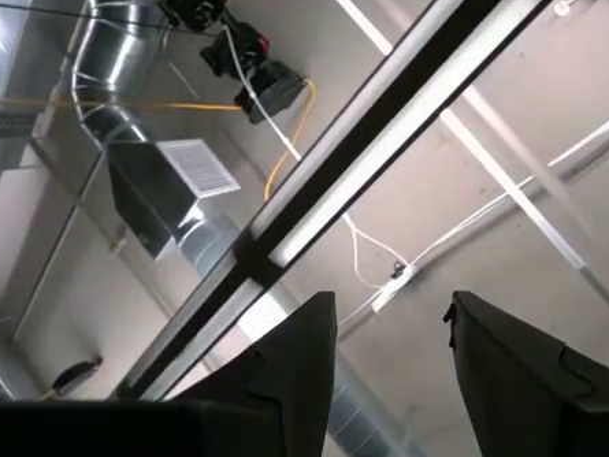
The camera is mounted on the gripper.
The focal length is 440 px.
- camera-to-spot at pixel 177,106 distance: 2.52 m
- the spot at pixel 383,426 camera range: 1.99 m
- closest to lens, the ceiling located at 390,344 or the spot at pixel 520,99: The spot at pixel 520,99
